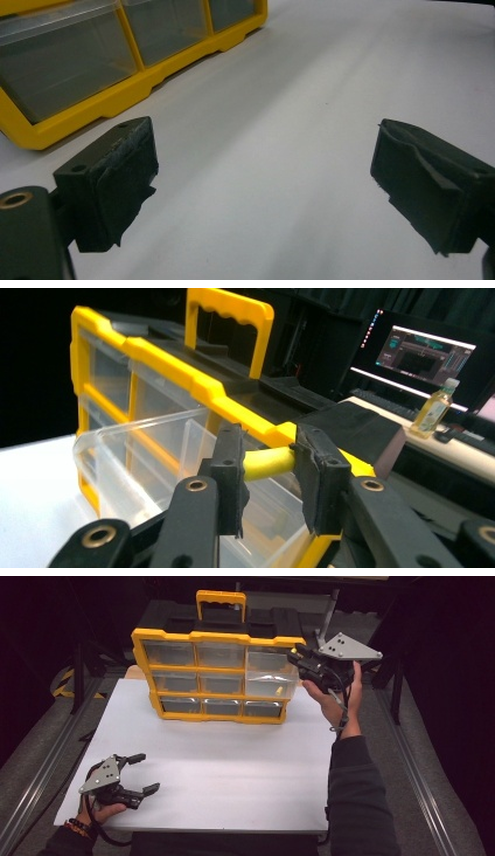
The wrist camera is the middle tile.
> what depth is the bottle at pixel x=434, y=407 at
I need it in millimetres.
about 959 millimetres
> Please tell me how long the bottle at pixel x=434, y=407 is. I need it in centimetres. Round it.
about 25 centimetres
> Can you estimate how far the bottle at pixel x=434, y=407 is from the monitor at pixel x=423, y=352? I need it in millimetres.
about 478 millimetres
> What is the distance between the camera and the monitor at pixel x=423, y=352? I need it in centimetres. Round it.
about 128 centimetres
